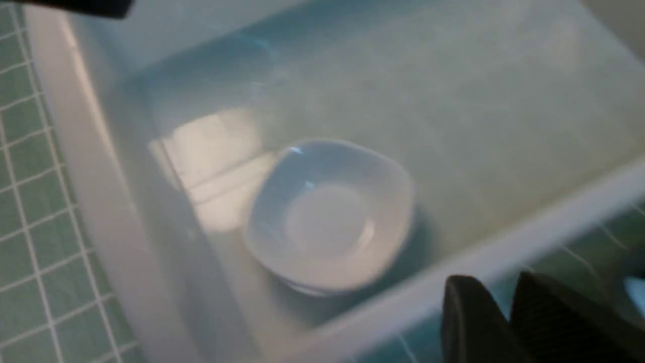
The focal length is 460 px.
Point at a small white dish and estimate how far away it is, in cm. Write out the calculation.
Pixel: (330, 222)
Edges: (296, 289), (366, 148)
Apparent size = √((366 - 296)² + (289 - 148)²) = 157 px
Actual size ≈ 13.6 cm
Distance from the camera = focal length · actual size / apparent size = 460 · 13.6 / 157 = 39.8 cm
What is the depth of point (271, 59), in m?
0.458
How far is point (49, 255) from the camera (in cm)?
38.1
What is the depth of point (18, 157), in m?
0.423
